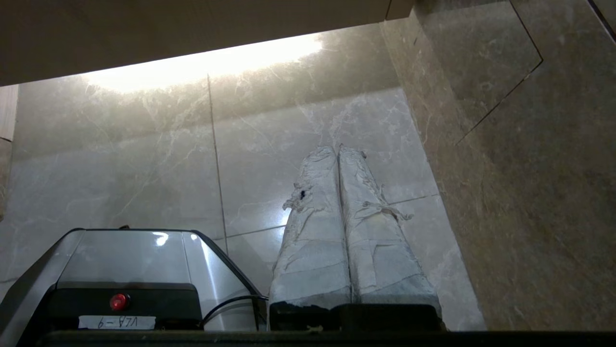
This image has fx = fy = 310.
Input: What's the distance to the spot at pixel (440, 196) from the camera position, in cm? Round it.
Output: 79 cm
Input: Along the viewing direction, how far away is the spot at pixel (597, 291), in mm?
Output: 407 mm
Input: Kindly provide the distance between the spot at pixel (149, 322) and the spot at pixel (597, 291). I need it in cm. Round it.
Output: 65 cm
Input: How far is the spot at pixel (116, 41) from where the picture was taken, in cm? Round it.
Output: 62 cm
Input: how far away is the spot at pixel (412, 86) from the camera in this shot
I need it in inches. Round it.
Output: 33 in
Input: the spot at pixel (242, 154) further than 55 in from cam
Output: No
